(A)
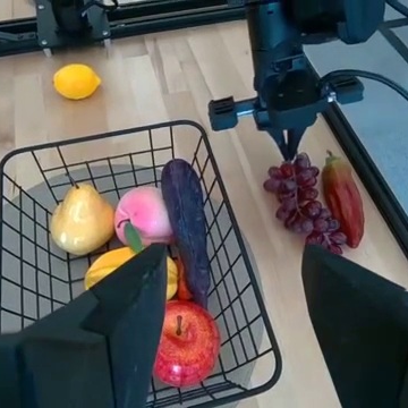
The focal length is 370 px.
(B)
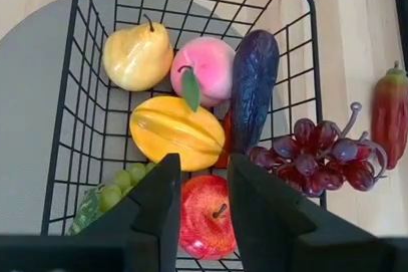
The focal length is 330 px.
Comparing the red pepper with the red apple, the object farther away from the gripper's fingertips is the red pepper.
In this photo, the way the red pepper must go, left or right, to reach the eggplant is left.
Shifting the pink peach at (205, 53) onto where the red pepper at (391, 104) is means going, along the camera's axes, 251 mm right, 49 mm down and 77 mm forward.
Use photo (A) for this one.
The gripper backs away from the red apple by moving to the right.
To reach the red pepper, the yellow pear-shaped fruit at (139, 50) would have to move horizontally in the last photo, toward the right.
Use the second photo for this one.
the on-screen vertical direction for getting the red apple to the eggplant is up
